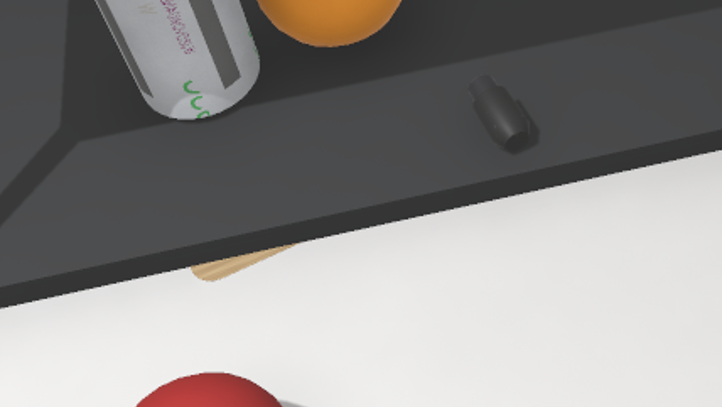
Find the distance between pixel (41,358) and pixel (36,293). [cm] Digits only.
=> 3.3
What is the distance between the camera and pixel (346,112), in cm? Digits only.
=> 54.3
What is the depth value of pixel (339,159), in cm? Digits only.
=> 52.6
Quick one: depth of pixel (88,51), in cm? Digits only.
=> 60.0
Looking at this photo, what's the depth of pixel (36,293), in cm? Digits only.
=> 52.5
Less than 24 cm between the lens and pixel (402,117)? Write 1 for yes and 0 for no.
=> 0
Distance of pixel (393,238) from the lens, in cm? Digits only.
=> 51.4
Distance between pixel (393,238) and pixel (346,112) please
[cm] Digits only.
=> 7.4
